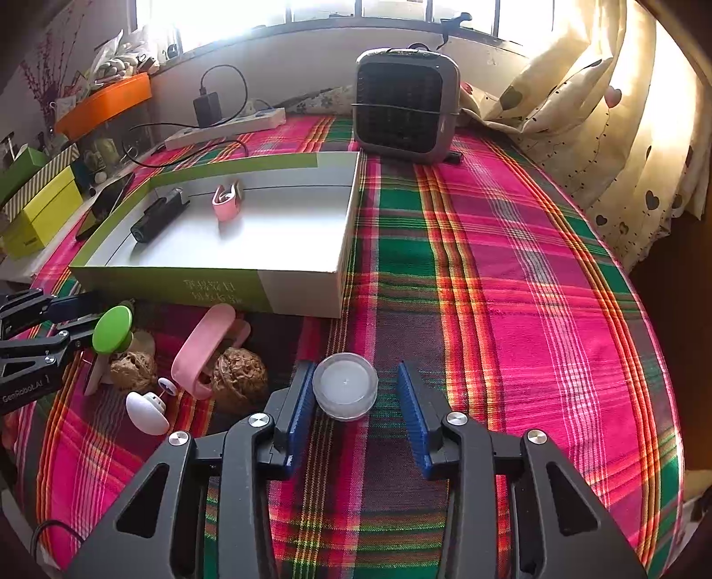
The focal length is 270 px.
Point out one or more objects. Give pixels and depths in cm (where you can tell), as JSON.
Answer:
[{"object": "clear round tub", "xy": [345, 385]}, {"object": "walnut", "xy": [238, 379], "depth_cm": 10.3}, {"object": "patterned worktop", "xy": [512, 312], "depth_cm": 14.9}]

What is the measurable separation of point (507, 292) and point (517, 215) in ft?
0.369

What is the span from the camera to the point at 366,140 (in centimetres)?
27.6

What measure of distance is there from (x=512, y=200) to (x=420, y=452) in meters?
0.265

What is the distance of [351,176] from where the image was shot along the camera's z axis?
0.227 meters

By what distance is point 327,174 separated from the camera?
0.227 meters

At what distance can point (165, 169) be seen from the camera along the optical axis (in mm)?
329

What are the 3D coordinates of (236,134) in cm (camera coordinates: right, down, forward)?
(-21.5, -29.9, 40.1)

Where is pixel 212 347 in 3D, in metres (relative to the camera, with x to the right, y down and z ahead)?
(-0.065, 0.022, 0.113)

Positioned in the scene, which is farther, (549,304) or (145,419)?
(549,304)

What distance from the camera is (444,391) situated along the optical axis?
0.120 meters

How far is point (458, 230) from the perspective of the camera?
0.198 metres

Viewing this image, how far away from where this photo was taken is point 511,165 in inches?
12.11

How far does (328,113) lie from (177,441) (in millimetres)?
548

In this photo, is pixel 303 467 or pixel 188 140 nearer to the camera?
pixel 303 467

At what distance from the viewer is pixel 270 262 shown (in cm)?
17.5

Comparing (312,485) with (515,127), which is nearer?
(312,485)

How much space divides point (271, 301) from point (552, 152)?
706 mm
